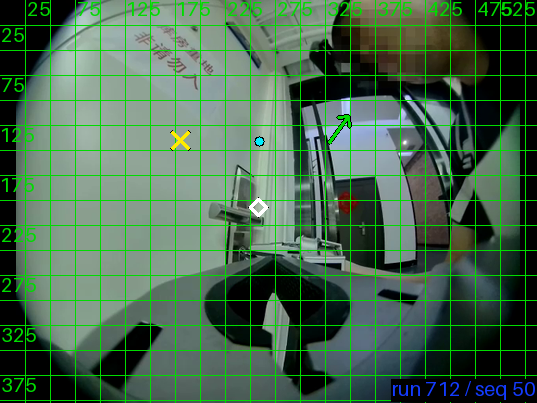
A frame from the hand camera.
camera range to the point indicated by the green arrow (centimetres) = 287
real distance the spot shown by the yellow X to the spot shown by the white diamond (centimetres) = 24
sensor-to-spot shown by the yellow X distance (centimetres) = 15
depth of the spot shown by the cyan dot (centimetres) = 38
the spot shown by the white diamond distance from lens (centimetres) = 33
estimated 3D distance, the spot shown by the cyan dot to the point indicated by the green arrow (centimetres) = 436
